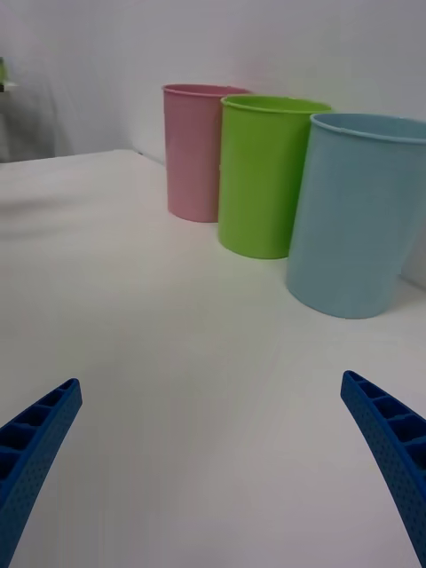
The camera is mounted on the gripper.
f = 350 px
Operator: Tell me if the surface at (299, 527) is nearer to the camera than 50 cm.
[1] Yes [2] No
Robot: 1
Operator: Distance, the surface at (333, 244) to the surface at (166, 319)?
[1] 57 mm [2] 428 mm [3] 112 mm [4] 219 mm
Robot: 4
